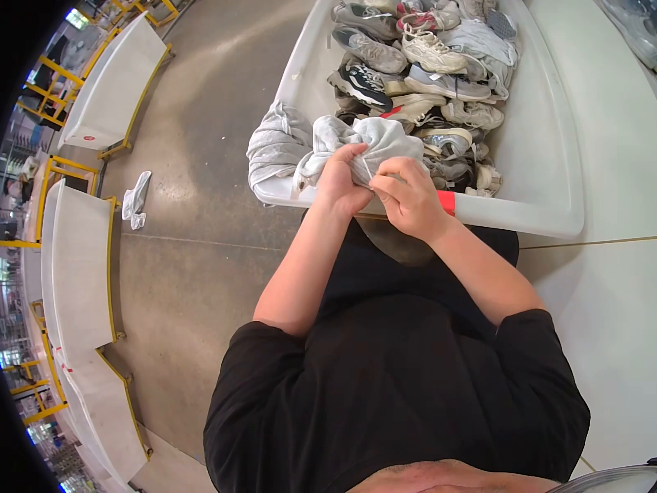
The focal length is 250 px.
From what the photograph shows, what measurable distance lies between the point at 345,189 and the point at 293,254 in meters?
0.129

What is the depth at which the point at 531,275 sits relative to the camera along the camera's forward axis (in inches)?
26.83

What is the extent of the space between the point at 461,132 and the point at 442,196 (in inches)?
16.75

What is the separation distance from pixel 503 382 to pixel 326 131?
0.429m

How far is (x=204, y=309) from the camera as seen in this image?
4.752 feet

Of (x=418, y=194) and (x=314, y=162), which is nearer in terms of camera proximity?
(x=418, y=194)

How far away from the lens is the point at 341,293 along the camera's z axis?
0.555 m

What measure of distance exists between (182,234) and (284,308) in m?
1.480

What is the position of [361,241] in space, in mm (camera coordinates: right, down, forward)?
(92, -13, 694)

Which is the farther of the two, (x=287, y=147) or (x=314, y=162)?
(x=287, y=147)

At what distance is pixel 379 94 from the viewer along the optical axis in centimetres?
62.0

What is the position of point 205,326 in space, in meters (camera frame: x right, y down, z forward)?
(-0.821, 0.502, 1.450)

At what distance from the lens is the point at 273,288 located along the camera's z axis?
16.21 inches

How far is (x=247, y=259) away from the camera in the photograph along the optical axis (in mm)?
1392

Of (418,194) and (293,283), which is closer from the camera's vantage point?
(418,194)

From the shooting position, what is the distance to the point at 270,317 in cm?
40.9

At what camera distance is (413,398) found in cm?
21.4

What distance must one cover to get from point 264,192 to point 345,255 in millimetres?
267

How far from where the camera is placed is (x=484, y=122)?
0.704 meters

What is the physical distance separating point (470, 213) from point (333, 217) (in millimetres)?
273

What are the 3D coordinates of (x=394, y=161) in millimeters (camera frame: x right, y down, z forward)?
(84, -114, 313)
